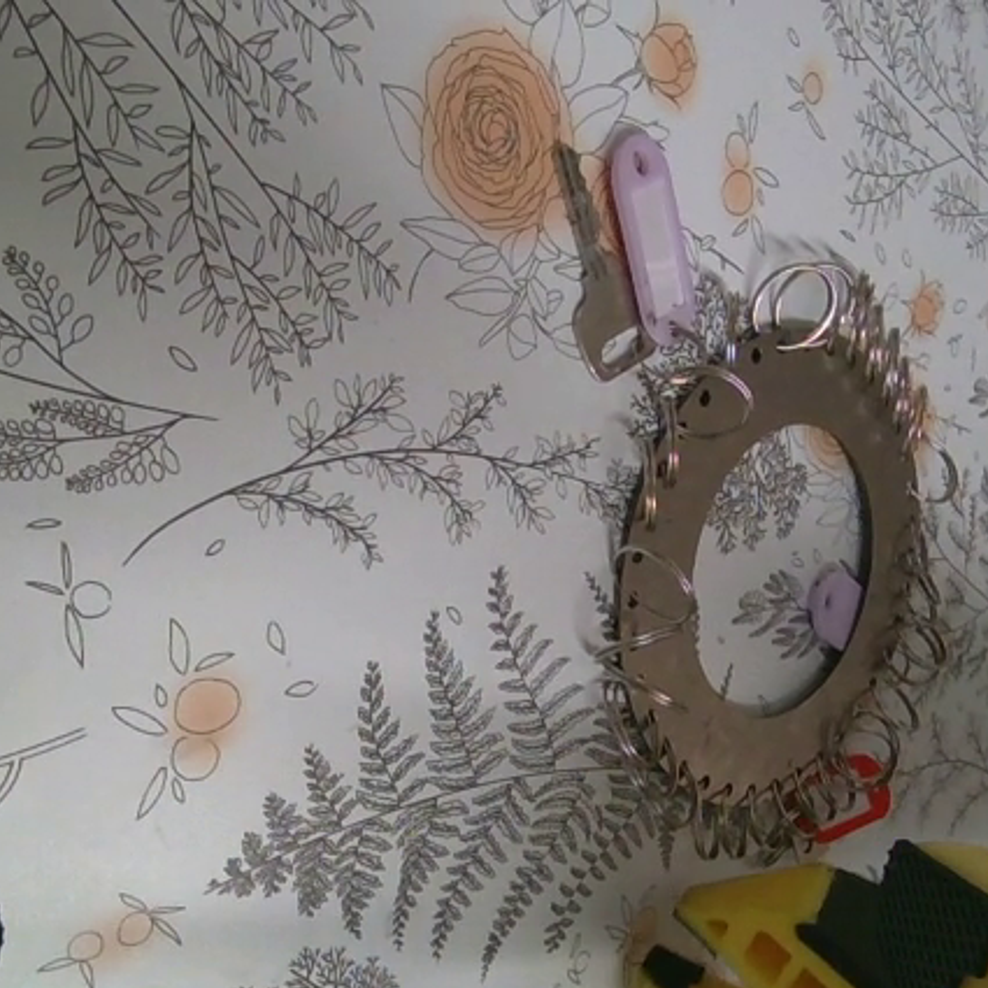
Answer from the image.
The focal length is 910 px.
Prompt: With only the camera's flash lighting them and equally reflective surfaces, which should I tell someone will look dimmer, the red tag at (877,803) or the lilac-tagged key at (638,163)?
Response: the red tag

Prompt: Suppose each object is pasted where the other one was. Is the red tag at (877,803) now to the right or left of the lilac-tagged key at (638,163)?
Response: left

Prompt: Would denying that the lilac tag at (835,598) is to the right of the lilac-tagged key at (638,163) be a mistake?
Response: yes

